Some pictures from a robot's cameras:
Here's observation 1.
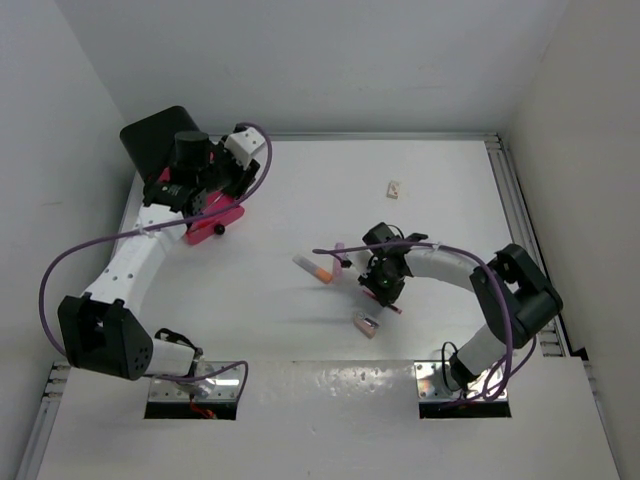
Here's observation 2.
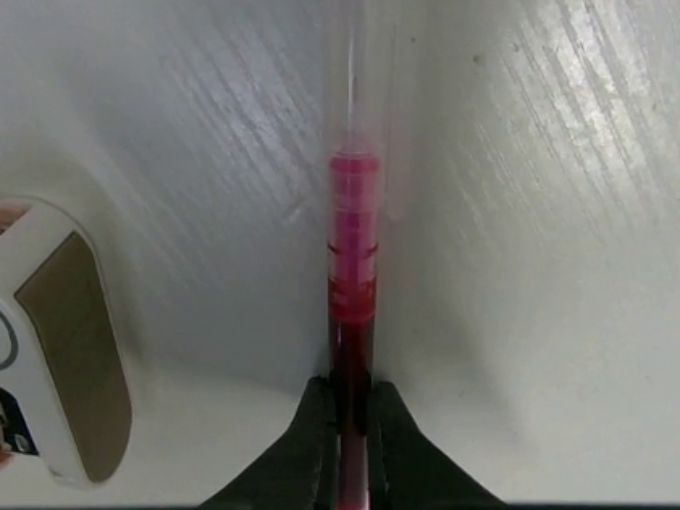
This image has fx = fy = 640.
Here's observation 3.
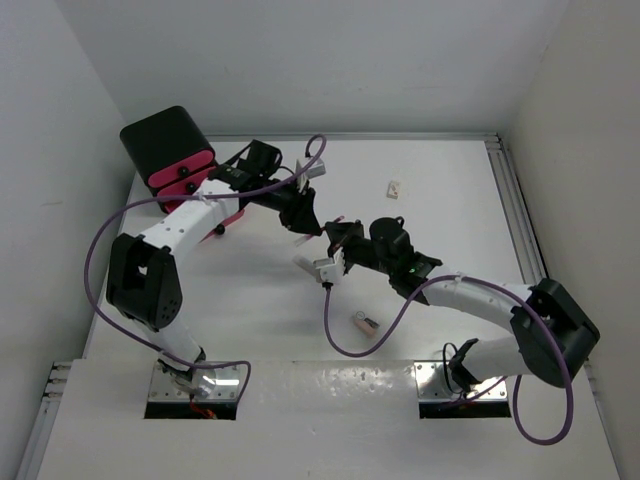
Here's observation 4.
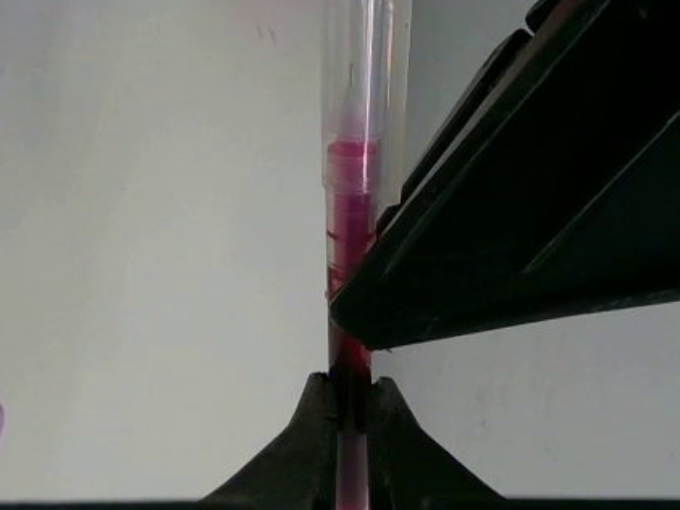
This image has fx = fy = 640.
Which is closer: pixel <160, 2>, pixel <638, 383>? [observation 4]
pixel <160, 2>

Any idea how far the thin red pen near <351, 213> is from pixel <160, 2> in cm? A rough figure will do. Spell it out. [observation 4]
twenty-eight centimetres

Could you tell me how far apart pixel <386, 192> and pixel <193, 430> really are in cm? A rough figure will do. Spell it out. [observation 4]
thirty-two centimetres

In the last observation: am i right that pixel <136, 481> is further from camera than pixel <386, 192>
yep

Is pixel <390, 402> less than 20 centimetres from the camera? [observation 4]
yep

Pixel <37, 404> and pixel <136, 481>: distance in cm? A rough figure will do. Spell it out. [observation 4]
nine centimetres

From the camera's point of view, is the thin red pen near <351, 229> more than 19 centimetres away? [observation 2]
nope

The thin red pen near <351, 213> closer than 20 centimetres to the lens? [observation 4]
yep

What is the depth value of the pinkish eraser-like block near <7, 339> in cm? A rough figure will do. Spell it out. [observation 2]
twelve centimetres

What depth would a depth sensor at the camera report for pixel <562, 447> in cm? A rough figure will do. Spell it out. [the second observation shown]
fifteen centimetres

